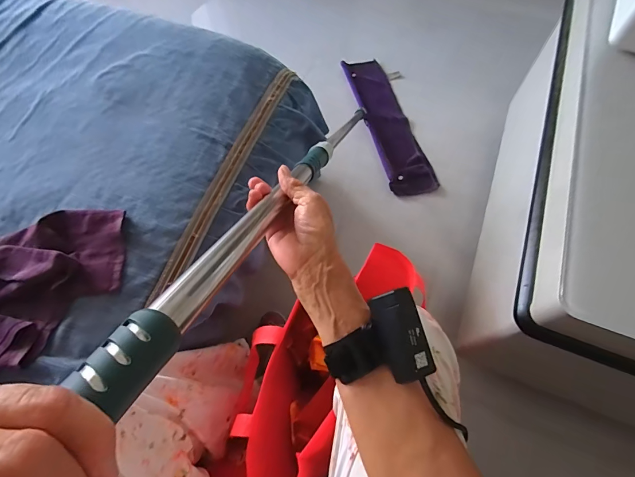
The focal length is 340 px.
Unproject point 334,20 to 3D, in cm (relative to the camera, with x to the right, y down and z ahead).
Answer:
(8.8, -110.0, 172.8)

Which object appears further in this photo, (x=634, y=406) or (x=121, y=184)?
(x=634, y=406)

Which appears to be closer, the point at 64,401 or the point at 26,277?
the point at 64,401

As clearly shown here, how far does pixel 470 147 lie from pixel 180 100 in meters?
0.82

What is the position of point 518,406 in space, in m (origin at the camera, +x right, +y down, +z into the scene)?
(0.656, 0.548, 1.119)

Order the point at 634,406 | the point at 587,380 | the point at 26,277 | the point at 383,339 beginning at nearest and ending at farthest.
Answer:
1. the point at 383,339
2. the point at 26,277
3. the point at 634,406
4. the point at 587,380

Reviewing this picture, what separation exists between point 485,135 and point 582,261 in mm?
625

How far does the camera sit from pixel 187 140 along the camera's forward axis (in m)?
0.55

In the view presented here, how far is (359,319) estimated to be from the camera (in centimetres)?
30.4

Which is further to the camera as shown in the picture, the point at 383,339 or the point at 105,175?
the point at 105,175

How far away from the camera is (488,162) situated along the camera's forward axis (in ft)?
3.22

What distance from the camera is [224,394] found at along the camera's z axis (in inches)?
19.82

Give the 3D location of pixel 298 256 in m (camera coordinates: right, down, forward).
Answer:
(-0.017, 0.017, 0.321)

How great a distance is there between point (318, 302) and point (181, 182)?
0.32 metres

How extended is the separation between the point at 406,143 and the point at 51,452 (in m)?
1.07

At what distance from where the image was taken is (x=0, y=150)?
55.0 cm

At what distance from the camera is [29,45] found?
670 mm

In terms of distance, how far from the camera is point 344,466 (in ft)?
1.10

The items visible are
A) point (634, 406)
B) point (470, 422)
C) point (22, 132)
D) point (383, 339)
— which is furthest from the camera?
point (470, 422)

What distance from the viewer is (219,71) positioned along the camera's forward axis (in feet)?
2.01

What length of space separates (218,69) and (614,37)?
0.65 meters

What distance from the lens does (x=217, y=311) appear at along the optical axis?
54.9cm

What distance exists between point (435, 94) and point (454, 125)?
0.497 ft
